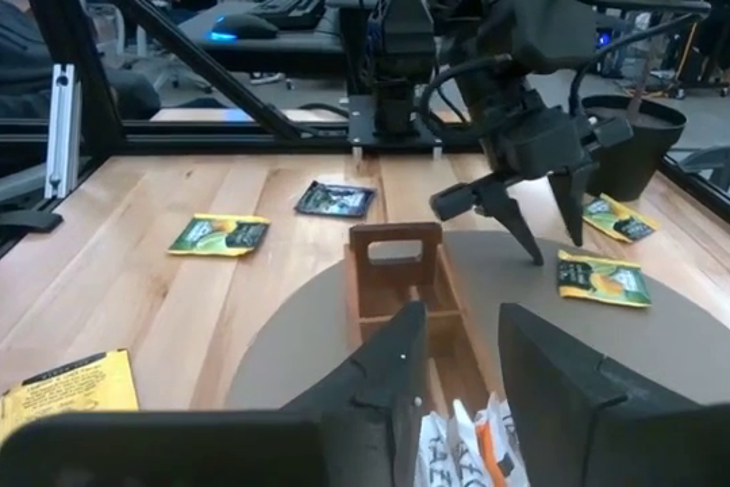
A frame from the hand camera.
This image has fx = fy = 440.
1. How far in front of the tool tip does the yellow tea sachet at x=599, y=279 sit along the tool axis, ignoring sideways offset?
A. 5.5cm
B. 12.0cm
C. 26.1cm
C. 26.1cm
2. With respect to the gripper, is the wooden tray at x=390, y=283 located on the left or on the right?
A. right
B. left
B. left
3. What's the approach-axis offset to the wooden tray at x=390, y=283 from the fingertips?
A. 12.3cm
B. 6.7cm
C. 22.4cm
C. 22.4cm
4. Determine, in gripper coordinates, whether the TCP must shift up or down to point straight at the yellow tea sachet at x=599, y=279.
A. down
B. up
A. down
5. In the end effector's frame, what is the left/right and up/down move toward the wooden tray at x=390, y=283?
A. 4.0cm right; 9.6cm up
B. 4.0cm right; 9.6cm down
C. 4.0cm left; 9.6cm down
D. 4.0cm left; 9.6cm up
C. 4.0cm left; 9.6cm down
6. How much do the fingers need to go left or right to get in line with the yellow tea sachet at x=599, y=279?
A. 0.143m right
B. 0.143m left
A. 0.143m right
